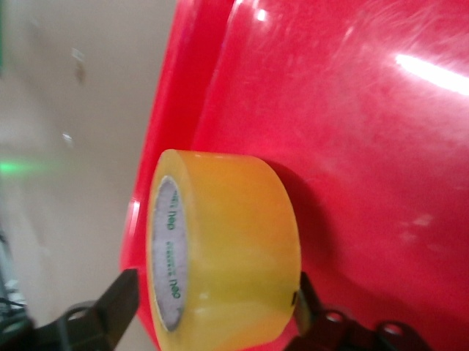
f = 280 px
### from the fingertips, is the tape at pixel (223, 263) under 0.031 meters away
No.

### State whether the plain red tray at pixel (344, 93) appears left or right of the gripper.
right

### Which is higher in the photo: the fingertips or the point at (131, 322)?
The fingertips.

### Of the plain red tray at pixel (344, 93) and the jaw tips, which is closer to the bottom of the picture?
The jaw tips.

